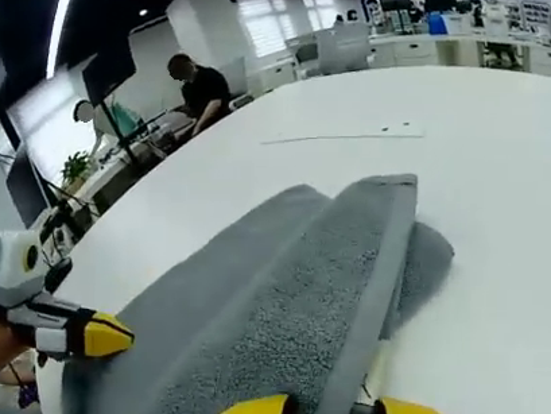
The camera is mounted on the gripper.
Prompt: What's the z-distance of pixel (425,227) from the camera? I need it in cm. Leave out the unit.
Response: 16.6

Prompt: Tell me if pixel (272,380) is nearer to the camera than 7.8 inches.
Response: yes

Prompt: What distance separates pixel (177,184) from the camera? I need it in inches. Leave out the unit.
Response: 22.0

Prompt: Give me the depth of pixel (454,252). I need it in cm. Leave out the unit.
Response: 16.7

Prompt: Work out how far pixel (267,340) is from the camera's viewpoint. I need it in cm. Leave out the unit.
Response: 12.0

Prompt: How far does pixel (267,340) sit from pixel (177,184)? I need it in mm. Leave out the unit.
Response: 494

